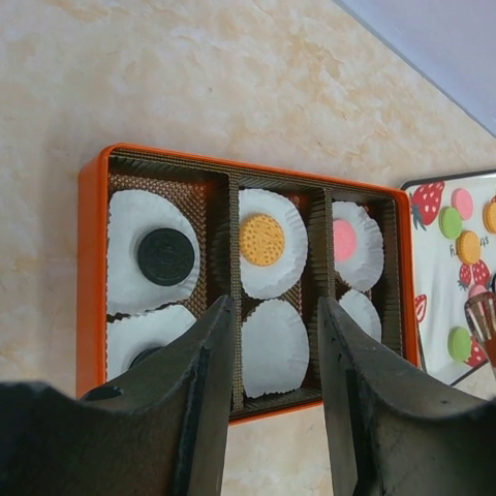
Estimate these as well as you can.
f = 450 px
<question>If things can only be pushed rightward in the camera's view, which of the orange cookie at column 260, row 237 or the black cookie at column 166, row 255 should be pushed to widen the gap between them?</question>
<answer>the orange cookie</answer>
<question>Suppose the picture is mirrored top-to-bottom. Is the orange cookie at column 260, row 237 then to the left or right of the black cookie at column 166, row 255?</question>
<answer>right</answer>
